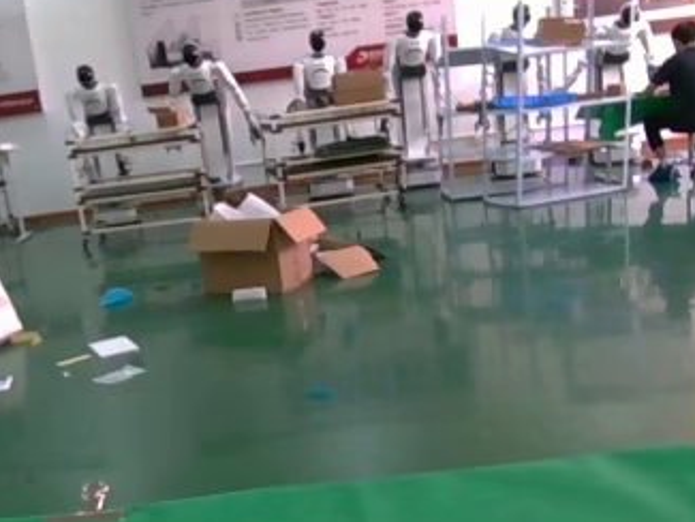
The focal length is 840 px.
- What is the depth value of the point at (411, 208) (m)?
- Somewhere near 6.861 m.
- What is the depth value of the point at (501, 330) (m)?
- Somewhere near 3.861 m.
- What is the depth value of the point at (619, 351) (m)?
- Somewhere near 3.507 m.
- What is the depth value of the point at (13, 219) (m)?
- Somewhere near 7.128 m.
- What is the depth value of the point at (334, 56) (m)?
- Somewhere near 7.486 m.
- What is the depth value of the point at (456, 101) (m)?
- Somewhere near 7.344 m.
